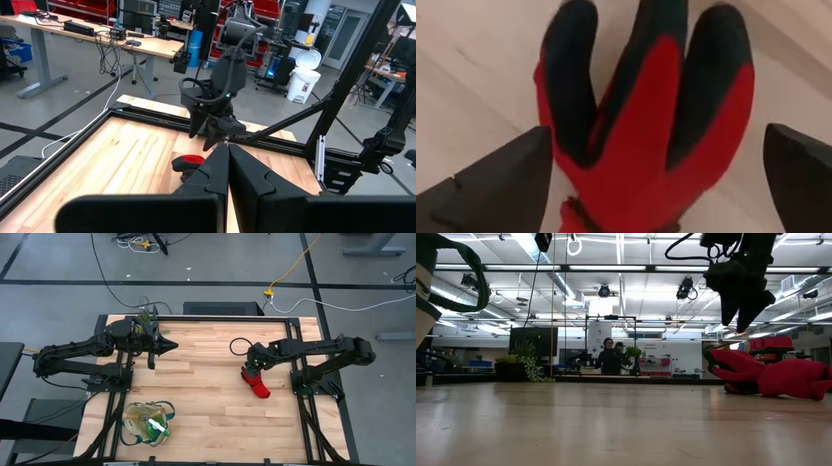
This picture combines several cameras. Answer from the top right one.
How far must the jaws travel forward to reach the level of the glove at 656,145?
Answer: 4 centimeters
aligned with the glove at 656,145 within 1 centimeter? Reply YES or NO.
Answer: NO
